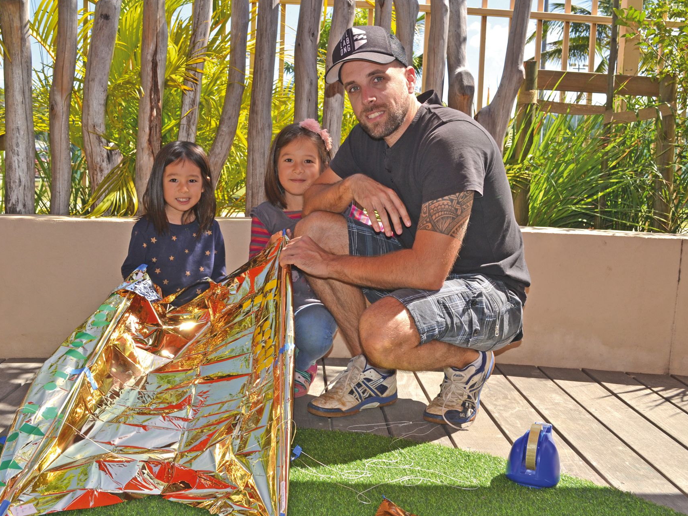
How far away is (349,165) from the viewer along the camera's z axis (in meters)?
2.54

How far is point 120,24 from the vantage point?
3.90 m

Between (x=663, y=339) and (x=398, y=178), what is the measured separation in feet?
5.27

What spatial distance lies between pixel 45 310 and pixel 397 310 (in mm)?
1732

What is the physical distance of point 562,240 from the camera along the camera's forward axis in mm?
2963

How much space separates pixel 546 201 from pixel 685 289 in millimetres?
939

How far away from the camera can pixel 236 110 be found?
10.7ft

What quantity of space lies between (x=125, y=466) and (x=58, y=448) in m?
0.18

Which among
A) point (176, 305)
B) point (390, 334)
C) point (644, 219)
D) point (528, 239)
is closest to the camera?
point (390, 334)

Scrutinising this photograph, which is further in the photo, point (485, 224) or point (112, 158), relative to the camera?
point (112, 158)

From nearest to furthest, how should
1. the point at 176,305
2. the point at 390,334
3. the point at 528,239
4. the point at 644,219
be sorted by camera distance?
the point at 390,334, the point at 176,305, the point at 528,239, the point at 644,219

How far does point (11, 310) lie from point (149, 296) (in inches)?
40.8

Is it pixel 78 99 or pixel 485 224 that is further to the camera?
pixel 78 99

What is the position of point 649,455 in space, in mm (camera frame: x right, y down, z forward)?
(1010, 653, 2093)

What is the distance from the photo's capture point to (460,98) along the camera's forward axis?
126 inches

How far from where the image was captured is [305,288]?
262cm

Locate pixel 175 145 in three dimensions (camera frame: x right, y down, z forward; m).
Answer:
(-0.69, -0.46, 2.60)

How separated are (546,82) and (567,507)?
267cm

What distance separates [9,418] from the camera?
2.20 meters

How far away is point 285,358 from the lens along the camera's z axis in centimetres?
177

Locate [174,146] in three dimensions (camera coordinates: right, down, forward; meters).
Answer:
(-0.70, -0.46, 2.60)

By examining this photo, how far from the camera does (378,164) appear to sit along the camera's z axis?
239 cm

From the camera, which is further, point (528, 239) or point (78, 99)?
point (78, 99)
